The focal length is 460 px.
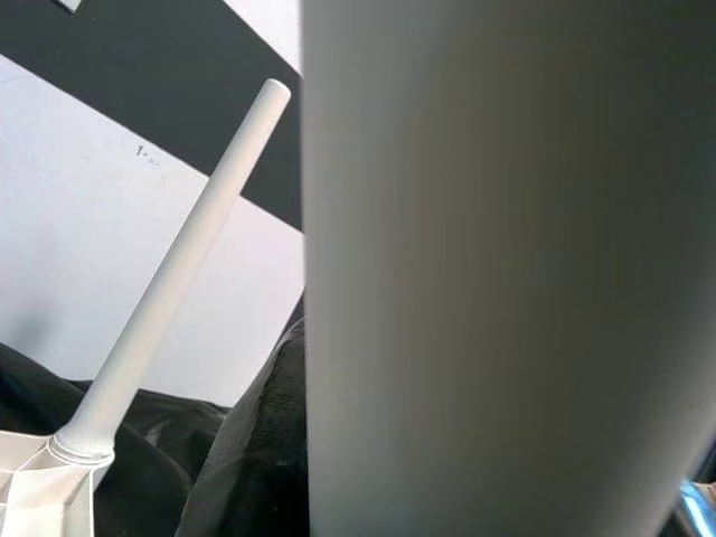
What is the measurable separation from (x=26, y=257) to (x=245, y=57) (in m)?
0.35

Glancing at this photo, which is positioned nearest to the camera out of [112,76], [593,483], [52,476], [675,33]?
[675,33]

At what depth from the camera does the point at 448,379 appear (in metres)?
0.06

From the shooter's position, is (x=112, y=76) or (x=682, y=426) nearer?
(x=682, y=426)

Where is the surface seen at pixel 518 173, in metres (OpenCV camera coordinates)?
(0.018, -0.011, 0.054)

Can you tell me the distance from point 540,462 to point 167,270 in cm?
35.8

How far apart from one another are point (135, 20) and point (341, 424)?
55.0 centimetres

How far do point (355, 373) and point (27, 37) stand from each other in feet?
1.72

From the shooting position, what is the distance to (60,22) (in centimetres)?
43.1

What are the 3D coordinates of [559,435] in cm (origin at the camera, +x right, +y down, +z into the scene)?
(2.7, 2.3, 6.3)

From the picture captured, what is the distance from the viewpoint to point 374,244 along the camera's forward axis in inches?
2.49

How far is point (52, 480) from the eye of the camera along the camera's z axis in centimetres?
32.8

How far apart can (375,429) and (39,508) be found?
359mm

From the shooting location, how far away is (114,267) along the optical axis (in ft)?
1.83

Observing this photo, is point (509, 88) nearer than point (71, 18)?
Yes

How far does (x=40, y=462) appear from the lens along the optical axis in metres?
0.34

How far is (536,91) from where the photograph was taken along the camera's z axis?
0.05 meters

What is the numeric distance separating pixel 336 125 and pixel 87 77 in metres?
0.52

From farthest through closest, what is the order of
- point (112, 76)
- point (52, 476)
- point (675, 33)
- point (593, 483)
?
point (112, 76) → point (52, 476) → point (593, 483) → point (675, 33)

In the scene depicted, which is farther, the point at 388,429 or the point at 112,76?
the point at 112,76

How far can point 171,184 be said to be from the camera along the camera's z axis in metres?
0.57

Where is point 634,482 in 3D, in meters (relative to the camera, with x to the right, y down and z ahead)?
(0.039, 0.031, 0.065)

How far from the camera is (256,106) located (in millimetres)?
378
